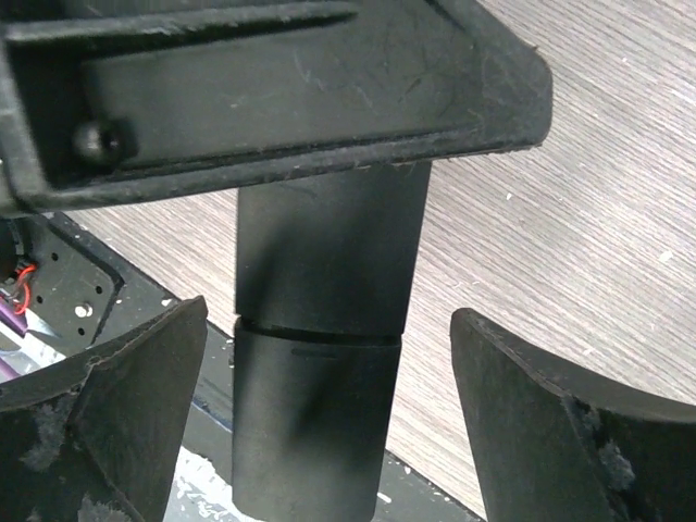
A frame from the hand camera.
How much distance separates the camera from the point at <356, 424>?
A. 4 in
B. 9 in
A
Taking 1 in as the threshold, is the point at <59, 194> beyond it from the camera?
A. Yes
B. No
A
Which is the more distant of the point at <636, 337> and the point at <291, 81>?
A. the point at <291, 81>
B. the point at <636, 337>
B
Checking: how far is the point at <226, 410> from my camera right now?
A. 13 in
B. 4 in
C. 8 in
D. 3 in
A
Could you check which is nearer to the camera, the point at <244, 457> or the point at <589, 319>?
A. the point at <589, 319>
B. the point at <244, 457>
B
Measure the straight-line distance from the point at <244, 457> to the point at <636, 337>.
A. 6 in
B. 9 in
B
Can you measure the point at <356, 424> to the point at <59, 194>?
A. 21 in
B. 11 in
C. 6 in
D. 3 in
D
